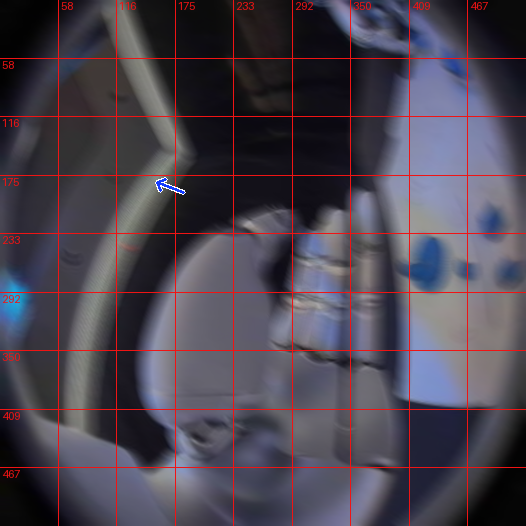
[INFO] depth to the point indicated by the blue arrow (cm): 126
